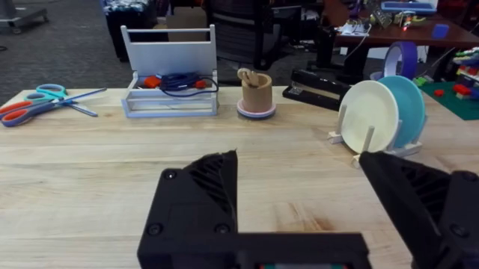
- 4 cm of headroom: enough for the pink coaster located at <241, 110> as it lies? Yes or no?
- Yes.
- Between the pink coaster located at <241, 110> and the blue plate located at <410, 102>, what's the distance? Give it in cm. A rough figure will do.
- 28 cm.
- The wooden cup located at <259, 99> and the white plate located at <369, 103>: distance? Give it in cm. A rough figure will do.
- 19 cm.
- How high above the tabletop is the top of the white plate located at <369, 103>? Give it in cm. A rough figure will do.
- 11 cm.
